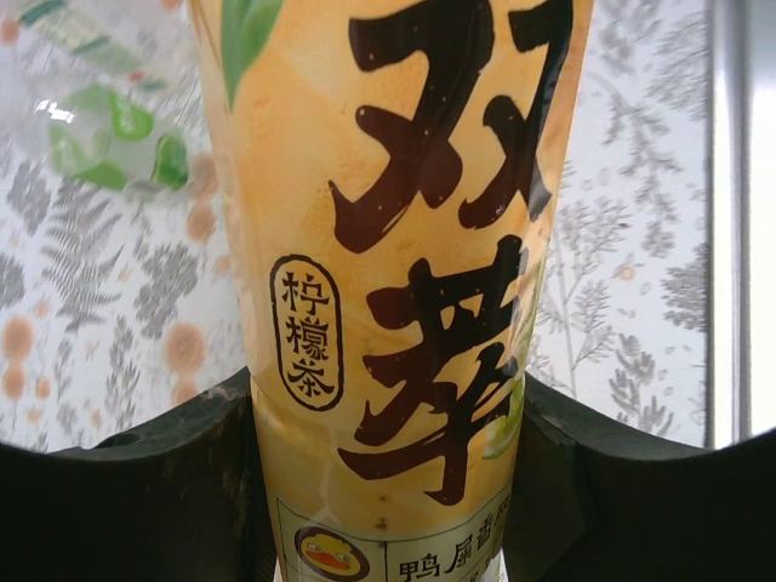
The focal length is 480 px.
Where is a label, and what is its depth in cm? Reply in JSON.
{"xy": [319, 552], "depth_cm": 8.7}
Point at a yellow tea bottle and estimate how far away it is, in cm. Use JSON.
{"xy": [389, 133], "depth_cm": 5.4}
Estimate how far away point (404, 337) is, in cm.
6.5
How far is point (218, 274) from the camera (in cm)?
39.1
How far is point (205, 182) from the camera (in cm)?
40.1
